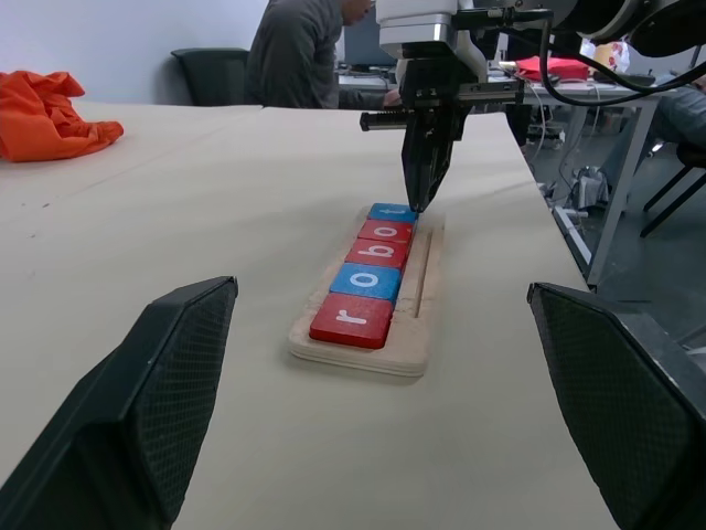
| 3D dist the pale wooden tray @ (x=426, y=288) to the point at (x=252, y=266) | 0.101 meters |
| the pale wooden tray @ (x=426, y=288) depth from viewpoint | 0.218 meters |
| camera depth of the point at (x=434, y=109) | 0.286 meters |
